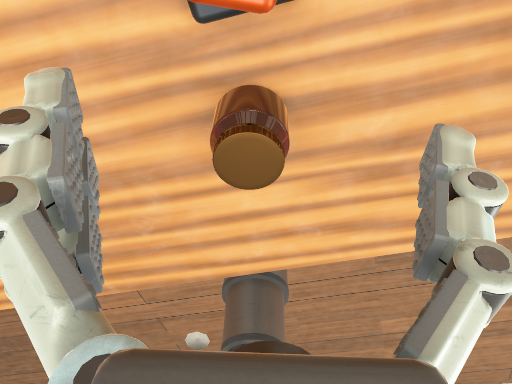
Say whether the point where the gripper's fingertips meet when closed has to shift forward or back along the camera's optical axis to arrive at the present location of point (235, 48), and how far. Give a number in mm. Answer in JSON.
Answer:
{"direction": "forward", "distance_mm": 278}

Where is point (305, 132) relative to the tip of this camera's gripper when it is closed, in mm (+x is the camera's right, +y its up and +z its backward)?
(58, 51, -342)

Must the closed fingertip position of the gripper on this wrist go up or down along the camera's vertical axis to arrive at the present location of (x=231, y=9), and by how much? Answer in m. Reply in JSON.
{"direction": "up", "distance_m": 0.148}

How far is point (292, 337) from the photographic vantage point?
7.151 ft

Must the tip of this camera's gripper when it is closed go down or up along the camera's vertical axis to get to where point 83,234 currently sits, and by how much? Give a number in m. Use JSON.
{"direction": "down", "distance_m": 0.031}

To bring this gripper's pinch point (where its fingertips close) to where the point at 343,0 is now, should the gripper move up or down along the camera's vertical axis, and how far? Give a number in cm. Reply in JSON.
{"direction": "up", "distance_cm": 16.2}

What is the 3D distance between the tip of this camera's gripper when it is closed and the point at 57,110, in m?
0.064

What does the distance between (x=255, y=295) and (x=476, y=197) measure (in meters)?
0.838

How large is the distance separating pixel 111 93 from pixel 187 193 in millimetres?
162

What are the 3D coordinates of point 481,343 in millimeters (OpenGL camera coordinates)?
(1193, -802, -2173)

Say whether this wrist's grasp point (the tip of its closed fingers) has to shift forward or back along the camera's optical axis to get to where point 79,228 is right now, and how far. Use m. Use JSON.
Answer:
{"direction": "back", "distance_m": 0.044}

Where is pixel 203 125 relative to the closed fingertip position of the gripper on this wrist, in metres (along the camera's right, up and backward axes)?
(-0.063, 0.059, -0.339)

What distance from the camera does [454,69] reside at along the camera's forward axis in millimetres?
431

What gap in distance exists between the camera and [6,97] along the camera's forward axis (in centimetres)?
46.5

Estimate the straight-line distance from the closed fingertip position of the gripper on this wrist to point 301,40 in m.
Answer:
0.305

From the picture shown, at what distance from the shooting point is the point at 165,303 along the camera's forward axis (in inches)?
78.91

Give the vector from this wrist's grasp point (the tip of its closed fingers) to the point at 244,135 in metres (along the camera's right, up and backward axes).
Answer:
(-0.012, 0.033, -0.240)

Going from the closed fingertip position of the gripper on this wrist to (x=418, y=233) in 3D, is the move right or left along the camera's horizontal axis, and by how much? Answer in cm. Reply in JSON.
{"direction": "right", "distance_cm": 4.6}

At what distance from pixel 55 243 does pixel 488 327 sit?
7.975 ft

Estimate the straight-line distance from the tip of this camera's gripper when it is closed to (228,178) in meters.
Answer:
0.276
